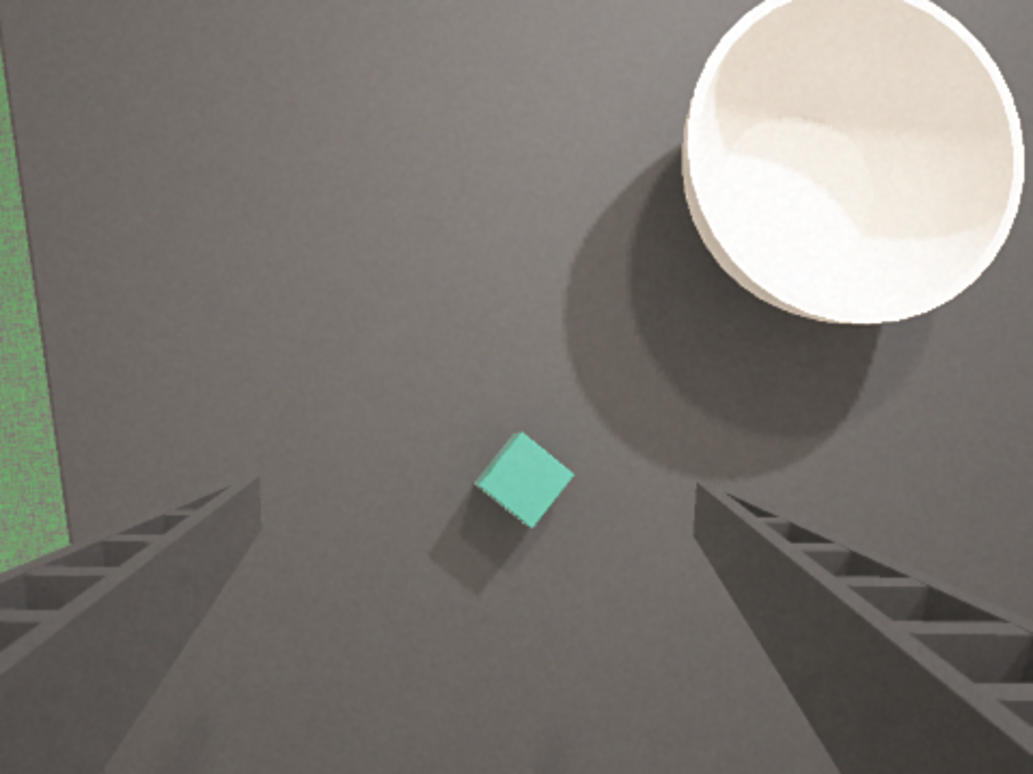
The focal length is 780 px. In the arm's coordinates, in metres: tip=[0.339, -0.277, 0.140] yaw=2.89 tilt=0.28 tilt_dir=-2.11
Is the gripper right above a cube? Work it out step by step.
Cube: pixel (525, 479)
Going straight down, the gripper lands at: (457, 490)
Error right in the picture ≈ 0.019 m
Error up in the picture ≈ 0.004 m
Picture right, in the arm's axes = (cos(yaw), sin(yaw)) = (cos(2.89), sin(2.89)) = (-0.969, 0.249)
Picture up, in the arm's axes = (-sin(yaw), cos(yaw)) = (-0.249, -0.969)
Move = error right × picture right + error up × picture up = 0.019 × (-0.969, 0.249) + 0.004 × (-0.249, -0.969) = (-0.019, 0.001) m
Target = tip + move = (0.339, -0.277) + (-0.019, 0.001) = (0.320, -0.276) m
Length of the move = √((-0.019)² + 0.001²) = 0.019 m
Lined up (within 0.02 m)? 0.019 < 0.02, so yes
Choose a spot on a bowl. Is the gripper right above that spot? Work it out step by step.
Bowl: pixel (852, 158)
Going straight down, the gripper lands at: (457, 490)
Error right in the picture ≈ 0.130 m
Error up in the picture ≈ 0.112 m
Picture right, in the arm's axes = (cos(yaw), sin(yaw)) = (cos(2.89), sin(2.89)) = (-0.969, 0.249)
Picture up, in the arm's axes = (-sin(yaw), cos(yaw)) = (-0.249, -0.969)
Move = error right × picture right + error up × picture up = 0.130 × (-0.969, 0.249) + 0.112 × (-0.249, -0.969) = (-0.154, -0.076) m
Target = tip + move = (0.339, -0.277) + (-0.154, -0.076) = (0.185, -0.353) m
Length of the move = √((-0.154)² + (-0.076)²) = 0.172 m
Lined up (within 0.02 m)? 0.172 ≥ 0.02, so no
